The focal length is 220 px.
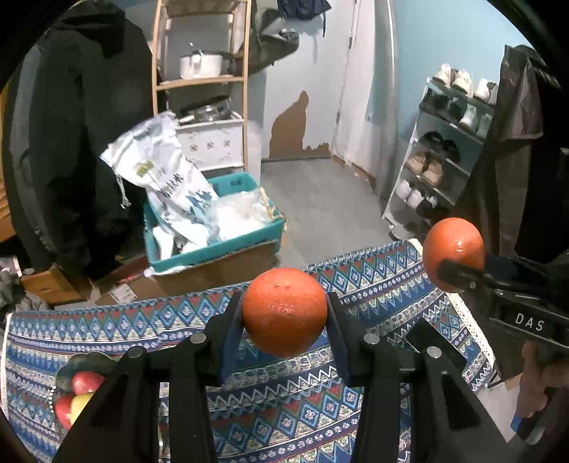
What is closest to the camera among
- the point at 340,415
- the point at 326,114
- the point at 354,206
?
the point at 340,415

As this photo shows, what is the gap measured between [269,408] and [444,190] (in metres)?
1.100

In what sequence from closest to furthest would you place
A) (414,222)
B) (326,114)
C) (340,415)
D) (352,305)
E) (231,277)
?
(340,415) → (352,305) → (231,277) → (414,222) → (326,114)

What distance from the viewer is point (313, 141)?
165.9 centimetres

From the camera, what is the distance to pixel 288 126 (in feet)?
4.881

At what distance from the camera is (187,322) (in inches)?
11.82

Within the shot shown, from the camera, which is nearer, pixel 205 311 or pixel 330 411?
pixel 330 411

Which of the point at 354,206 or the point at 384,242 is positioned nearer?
the point at 384,242

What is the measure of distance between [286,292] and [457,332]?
461 mm

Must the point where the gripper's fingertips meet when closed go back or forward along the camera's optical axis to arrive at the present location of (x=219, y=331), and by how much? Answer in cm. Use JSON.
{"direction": "back", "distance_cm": 5.2}

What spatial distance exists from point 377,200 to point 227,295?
1323 millimetres

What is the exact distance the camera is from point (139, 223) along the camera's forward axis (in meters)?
0.510

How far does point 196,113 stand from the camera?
0.623m

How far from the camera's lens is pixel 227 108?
2.185 ft

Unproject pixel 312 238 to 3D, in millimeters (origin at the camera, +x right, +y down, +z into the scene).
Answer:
(140, -11, 1050)

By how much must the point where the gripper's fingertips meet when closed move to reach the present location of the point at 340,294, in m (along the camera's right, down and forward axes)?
(0.109, 0.067, 0.262)

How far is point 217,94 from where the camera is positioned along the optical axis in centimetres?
75.4

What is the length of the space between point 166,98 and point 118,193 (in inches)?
20.71

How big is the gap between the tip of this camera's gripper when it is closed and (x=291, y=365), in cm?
23.1

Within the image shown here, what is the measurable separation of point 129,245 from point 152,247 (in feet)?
1.176

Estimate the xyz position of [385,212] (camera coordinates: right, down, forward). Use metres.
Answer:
(0.617, -0.170, 1.203)

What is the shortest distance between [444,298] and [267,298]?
0.470 m

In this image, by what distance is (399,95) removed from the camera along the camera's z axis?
100.8cm

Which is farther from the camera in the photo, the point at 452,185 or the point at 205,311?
the point at 452,185

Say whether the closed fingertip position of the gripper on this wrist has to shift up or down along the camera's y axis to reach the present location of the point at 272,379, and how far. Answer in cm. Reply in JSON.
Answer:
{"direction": "down", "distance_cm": 17.2}

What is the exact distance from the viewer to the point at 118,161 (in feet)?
1.109

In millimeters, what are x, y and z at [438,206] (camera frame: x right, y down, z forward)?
(763, -165, 866)
